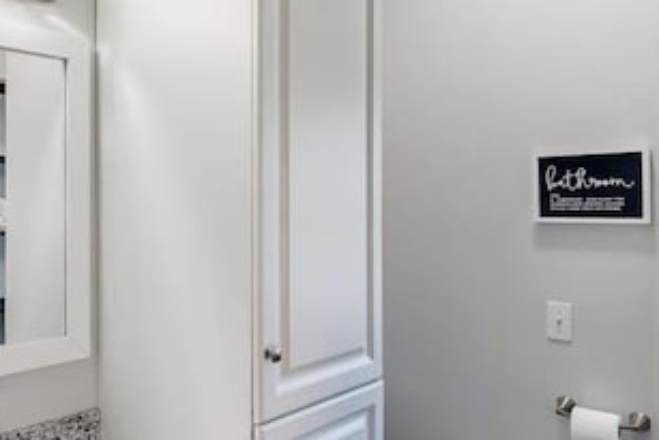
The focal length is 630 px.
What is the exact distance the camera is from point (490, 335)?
2.25 metres

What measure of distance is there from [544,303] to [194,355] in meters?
1.21

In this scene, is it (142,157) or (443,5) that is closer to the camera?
(142,157)

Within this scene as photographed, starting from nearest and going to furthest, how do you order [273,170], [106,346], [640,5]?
[273,170] < [106,346] < [640,5]

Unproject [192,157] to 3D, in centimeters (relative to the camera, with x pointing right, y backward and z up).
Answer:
(-31, -138, 14)

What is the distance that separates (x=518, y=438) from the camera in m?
2.21

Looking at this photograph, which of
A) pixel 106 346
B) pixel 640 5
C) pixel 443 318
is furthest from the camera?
pixel 443 318

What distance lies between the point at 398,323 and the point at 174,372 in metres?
1.15

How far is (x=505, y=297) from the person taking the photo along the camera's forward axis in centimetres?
222

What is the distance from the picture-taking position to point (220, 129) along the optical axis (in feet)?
4.35

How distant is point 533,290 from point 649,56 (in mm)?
752

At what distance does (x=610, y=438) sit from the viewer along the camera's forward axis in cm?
198

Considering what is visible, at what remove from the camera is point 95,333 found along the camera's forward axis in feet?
5.28

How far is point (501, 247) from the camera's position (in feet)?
7.29

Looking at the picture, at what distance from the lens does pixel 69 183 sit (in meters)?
1.52

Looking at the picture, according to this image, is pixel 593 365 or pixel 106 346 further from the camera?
pixel 593 365

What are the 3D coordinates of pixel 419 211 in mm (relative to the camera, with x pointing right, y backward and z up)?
(299, -2375, 34)

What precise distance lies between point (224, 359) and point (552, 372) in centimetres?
121

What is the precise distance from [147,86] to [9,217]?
462 mm

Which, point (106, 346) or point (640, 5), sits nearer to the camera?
point (106, 346)

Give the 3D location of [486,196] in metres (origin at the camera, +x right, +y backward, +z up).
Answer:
(0.49, -2.25, 0.08)

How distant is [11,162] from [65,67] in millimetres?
282

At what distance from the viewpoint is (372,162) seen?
164 centimetres
